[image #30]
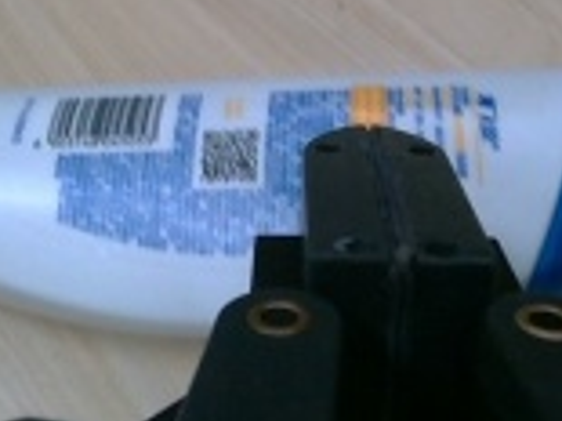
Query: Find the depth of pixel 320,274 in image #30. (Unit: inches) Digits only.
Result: 3.0
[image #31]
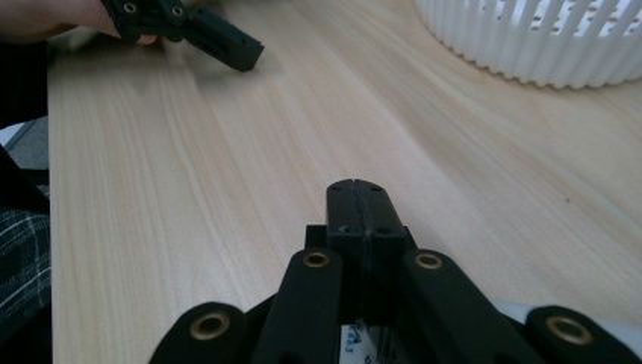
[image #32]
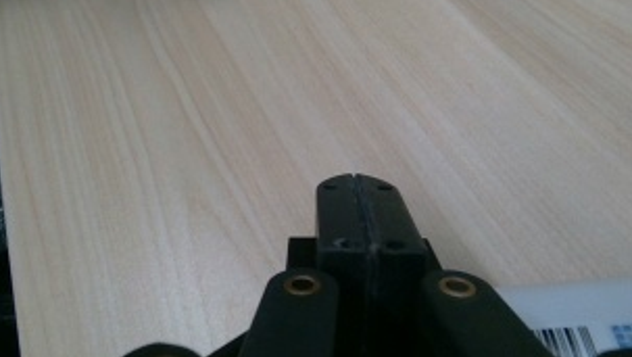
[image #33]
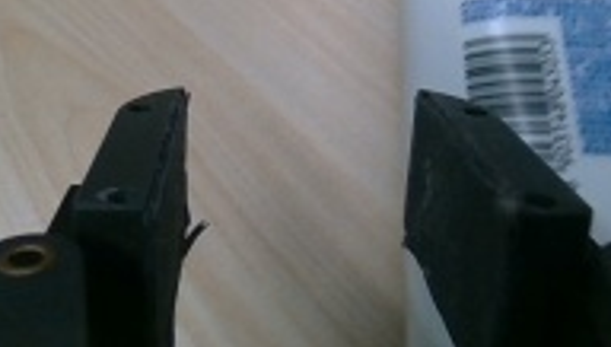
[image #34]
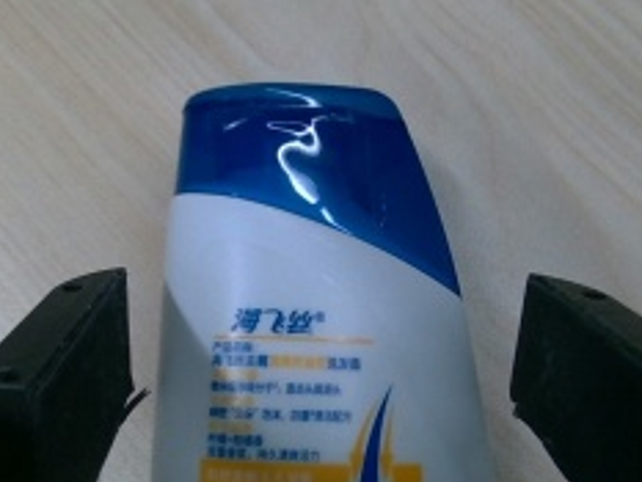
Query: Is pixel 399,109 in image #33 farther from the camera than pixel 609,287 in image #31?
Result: yes
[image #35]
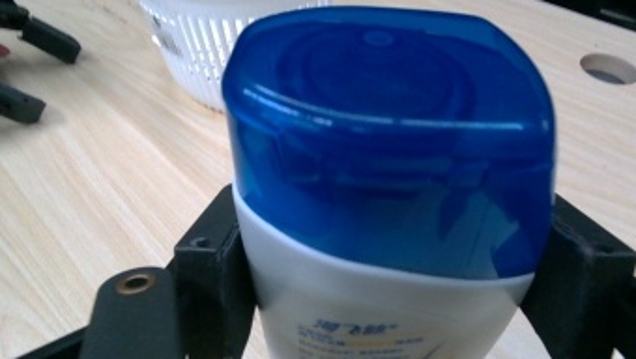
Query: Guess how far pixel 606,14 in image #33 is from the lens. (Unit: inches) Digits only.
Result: 4.8
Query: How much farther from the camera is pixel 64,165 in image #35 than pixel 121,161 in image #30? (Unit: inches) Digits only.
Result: 5.0
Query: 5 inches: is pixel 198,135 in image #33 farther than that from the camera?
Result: yes
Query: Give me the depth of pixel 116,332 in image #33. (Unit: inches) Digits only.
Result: 2.9
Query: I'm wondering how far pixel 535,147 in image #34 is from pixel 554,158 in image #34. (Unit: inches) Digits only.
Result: 0.2
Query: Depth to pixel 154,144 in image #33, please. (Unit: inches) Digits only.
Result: 3.3
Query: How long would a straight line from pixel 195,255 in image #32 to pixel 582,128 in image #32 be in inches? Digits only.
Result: 5.0
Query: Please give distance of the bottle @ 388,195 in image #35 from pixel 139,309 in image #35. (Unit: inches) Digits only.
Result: 1.6
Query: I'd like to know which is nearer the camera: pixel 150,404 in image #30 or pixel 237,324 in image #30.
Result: pixel 237,324 in image #30
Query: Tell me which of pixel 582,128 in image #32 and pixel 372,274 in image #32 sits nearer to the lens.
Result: pixel 372,274 in image #32
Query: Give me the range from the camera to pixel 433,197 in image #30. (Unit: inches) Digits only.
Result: 3.4
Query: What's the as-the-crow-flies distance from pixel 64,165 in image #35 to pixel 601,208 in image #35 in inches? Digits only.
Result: 14.3
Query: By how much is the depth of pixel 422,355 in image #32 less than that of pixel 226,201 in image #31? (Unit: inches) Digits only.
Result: 3.7
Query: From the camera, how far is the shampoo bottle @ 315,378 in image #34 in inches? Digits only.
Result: 3.7
